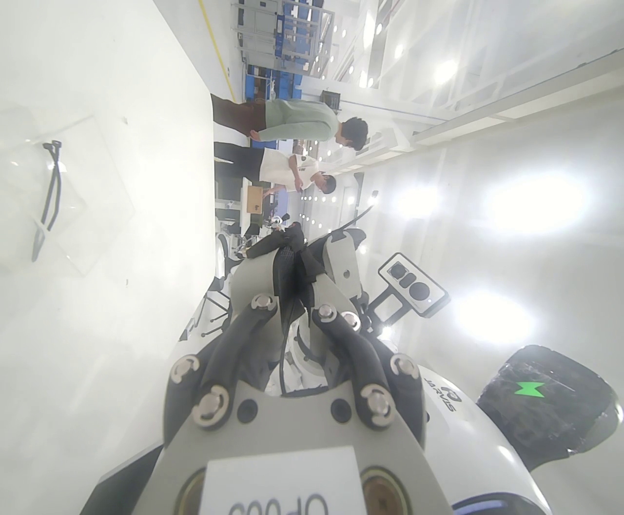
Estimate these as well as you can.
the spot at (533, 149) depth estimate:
302.1 cm
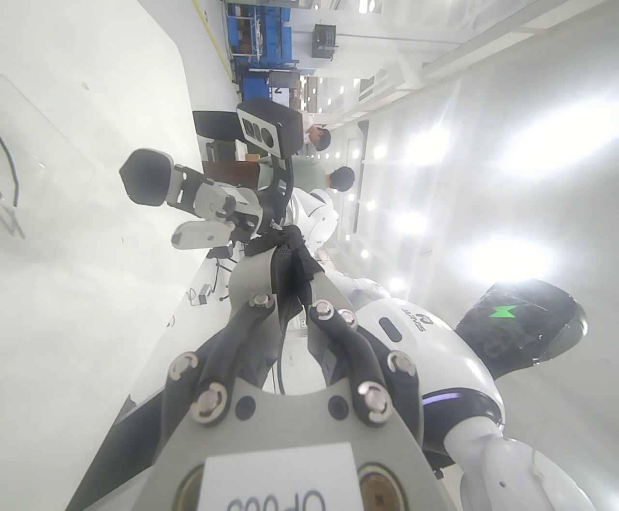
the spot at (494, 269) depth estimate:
340.8 cm
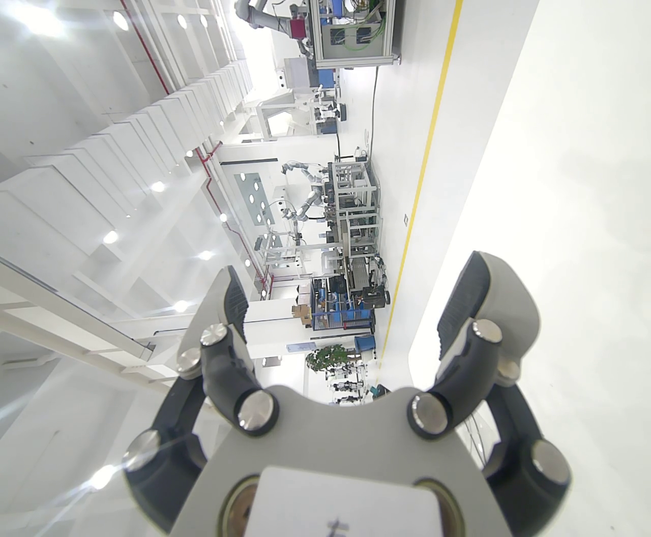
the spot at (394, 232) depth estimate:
344.0 cm
